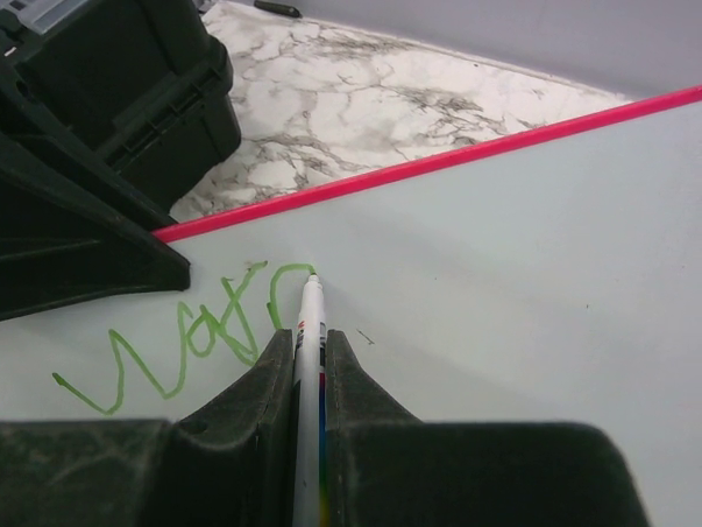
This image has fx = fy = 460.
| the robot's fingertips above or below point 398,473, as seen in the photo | above |
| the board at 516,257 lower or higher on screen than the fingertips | higher |
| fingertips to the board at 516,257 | 10 centimeters |
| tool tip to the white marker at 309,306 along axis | 2 centimeters |
